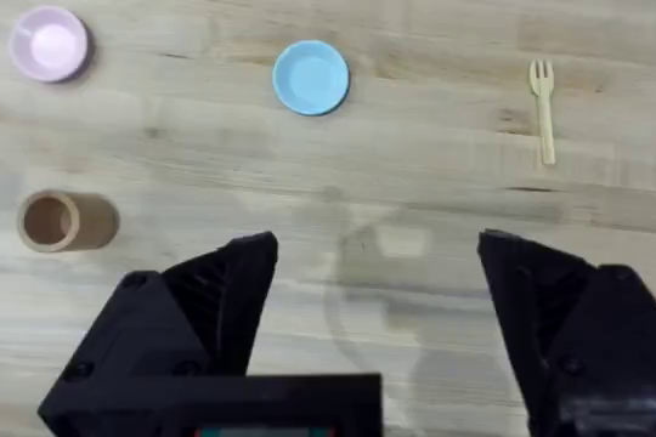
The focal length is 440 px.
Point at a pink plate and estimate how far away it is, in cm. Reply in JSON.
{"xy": [49, 45], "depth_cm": 46.3}
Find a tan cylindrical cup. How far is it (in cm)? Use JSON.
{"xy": [66, 221], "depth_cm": 44.2}
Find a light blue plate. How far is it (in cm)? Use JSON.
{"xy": [310, 78], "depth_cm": 47.0}
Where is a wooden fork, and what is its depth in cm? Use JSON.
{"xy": [542, 111], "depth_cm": 47.8}
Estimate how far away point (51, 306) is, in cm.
45.8
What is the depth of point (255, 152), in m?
0.47
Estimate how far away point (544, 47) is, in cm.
48.5
